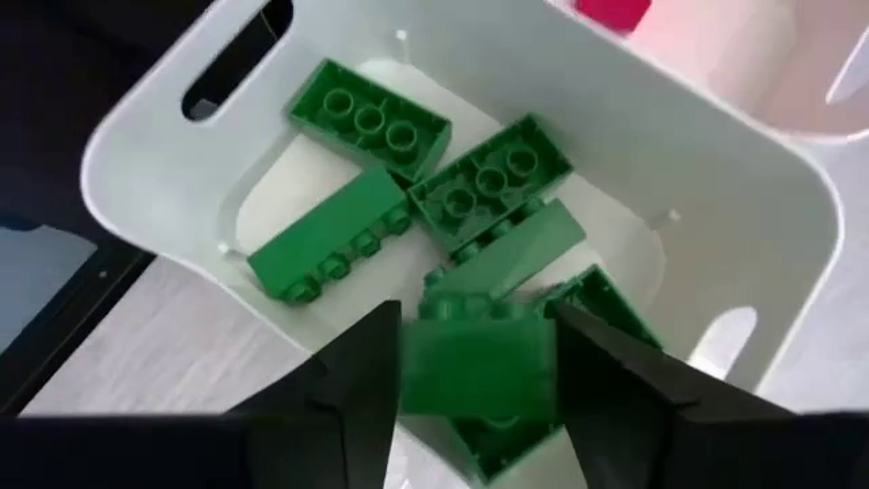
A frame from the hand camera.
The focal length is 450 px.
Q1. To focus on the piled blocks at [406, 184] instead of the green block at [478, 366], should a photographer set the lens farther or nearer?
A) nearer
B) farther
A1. B)

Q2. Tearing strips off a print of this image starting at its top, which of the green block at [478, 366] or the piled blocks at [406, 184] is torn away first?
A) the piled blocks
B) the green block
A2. A)

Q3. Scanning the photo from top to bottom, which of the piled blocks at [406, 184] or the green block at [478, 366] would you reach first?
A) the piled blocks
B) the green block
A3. A)

